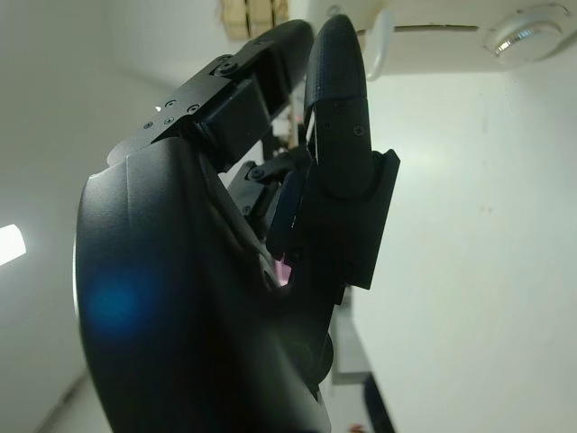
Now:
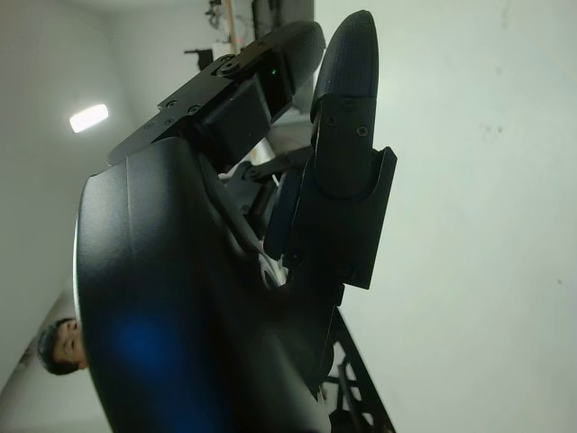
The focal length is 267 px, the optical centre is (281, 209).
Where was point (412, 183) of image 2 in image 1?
[429, 252]
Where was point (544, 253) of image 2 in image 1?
[529, 320]
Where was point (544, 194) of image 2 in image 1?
[521, 266]
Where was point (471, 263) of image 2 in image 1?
[479, 330]
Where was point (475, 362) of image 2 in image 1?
out of view
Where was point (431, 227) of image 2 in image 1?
[446, 294]
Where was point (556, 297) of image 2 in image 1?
[542, 362]
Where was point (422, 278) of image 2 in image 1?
[442, 347]
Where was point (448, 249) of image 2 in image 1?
[460, 316]
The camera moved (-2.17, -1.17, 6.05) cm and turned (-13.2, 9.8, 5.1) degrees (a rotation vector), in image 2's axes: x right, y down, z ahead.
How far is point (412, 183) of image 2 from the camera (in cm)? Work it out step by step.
Match in image 1: (429, 252)
Lens distortion: small
Corrected for the turn = (429, 252) rotated by (13.2, -9.8, -5.1) degrees = (374, 179)
Parallax in x = 374 - 412 = -38 px
Pixels from centre = 374 - 281 = 93 px
Depth = (focal length * move right - pixels from centre * move ahead) / parallax = (267 * (-2.17) - 93 * 6.05) / (-38) = (-579.39 - 562.65) / (-38) = -1142.04 / (-38) = 30.1 cm
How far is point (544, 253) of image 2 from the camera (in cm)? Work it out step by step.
Match in image 1: (529, 320)
Lens distortion: small
Corrected for the turn = (529, 320) rotated by (13.2, -9.8, -5.1) degrees = (450, 228)
Parallax in x = 450 - 544 = -94 px
Pixels from centre = 450 - 281 = 169 px
Depth = (focal length * move right - pixels from centre * move ahead) / parallax = (267 * (-2.17) - 169 * 6.05) / (-94) = (-579.39 - 1022.45) / (-94) = -1601.84 / (-94) = 17.0 cm
